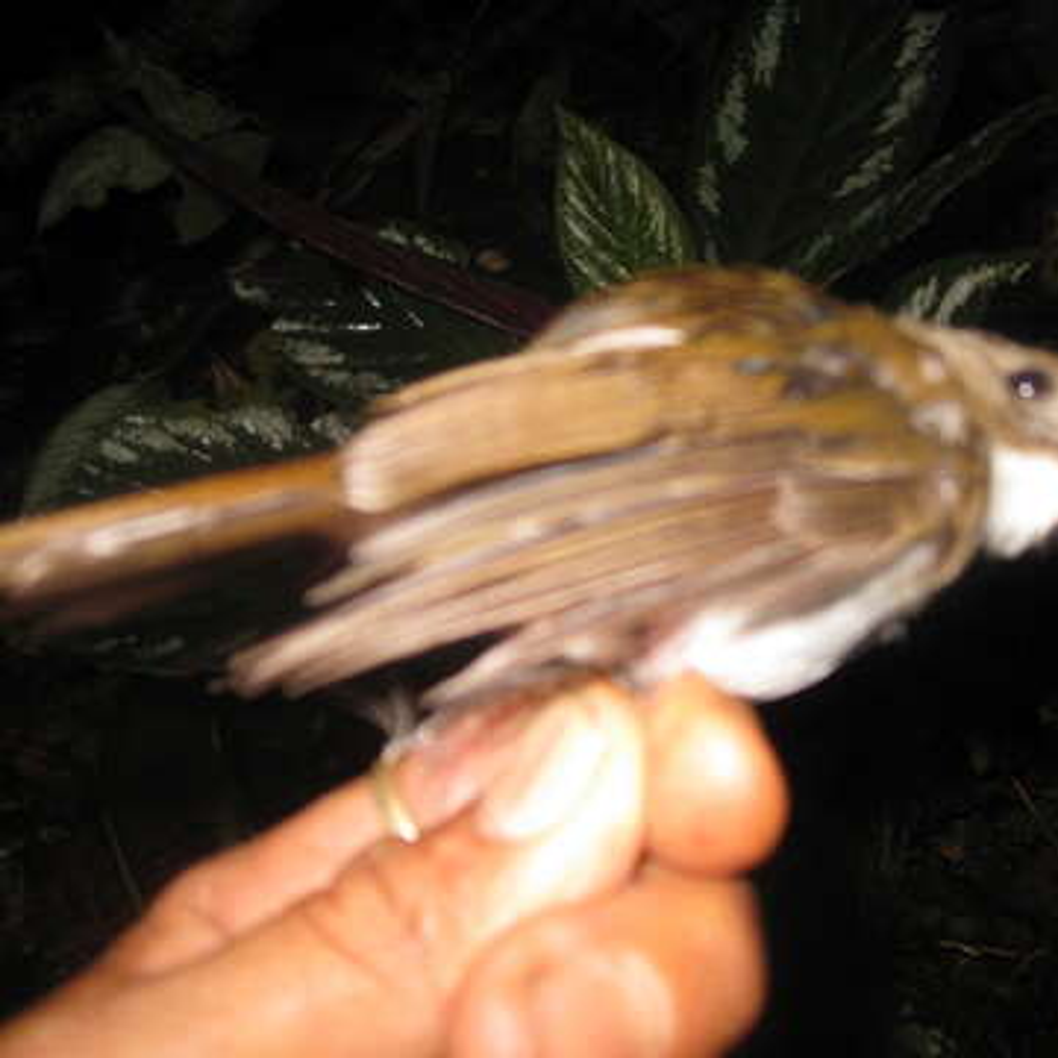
What's the range from the camera to the point at (971,812)?
A. 415 mm
B. 273 mm
A
Depth of the point at (983,827) minus depth of the green leaf at (160,445)?
A. 34 mm
B. 66 mm
C. 131 mm
C
how far the green leaf at (160,445) from the point at (971,812)
A. 226 mm
B. 449 mm
A
Camera distance of the point at (894,806)?
A. 100 mm
B. 160 mm
C. 402 mm
D. 253 mm
C
How far from the point at (321,51) is the point at (894,806)?
A. 238 mm
B. 158 mm
C. 105 mm
A
